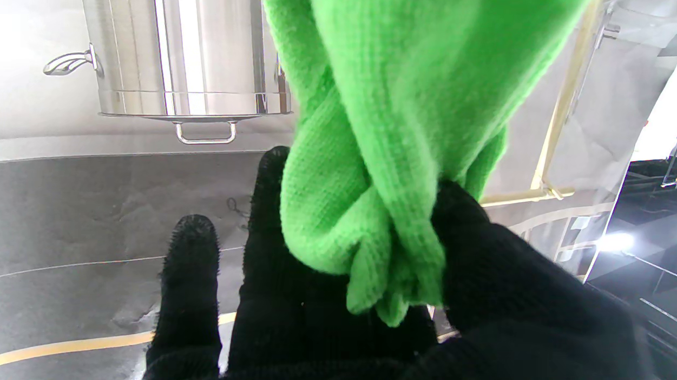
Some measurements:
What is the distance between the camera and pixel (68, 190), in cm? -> 42.3 centimetres
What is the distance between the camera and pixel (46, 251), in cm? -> 42.6 centimetres
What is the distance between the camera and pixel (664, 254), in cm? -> 329.4 centimetres
